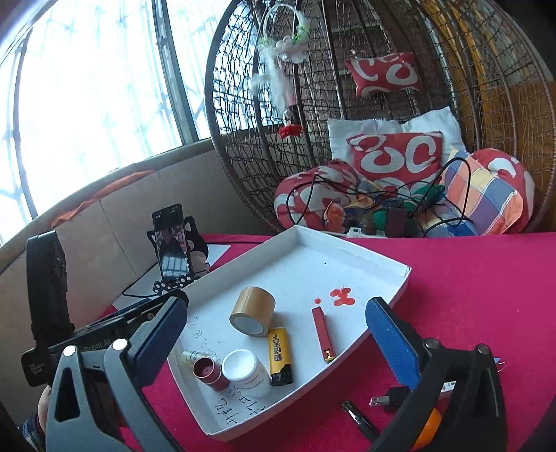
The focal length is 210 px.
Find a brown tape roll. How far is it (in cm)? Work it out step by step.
Pixel: (253, 309)
Opposite edges: (234, 305), (271, 317)
Span in the image = √((271 − 234)² + (317 − 305)²) = 39 px
Actual span ≈ 4.9 cm
Distance from the camera = focal length × actual span / span in the image = 210 × 4.9 / 39 = 26.4 cm
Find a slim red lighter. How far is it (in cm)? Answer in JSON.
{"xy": [329, 355], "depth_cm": 19.7}
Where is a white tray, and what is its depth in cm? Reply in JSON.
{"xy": [302, 264], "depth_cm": 38.0}
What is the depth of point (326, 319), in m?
0.260
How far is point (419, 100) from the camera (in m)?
0.632
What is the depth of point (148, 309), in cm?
12.1
